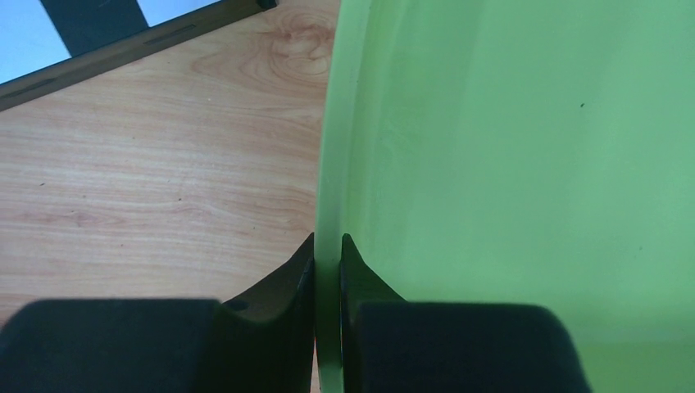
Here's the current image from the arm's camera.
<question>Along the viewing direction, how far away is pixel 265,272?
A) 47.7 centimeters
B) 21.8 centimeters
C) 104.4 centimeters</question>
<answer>B) 21.8 centimeters</answer>
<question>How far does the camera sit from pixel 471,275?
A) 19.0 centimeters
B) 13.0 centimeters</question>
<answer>A) 19.0 centimeters</answer>
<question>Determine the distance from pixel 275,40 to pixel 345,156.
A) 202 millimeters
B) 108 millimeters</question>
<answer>B) 108 millimeters</answer>
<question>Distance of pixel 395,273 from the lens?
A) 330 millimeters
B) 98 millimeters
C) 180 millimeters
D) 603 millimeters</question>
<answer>C) 180 millimeters</answer>
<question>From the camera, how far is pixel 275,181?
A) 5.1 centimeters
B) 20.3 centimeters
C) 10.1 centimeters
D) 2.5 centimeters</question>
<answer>B) 20.3 centimeters</answer>
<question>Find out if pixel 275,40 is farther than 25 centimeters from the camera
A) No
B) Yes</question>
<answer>A) No</answer>
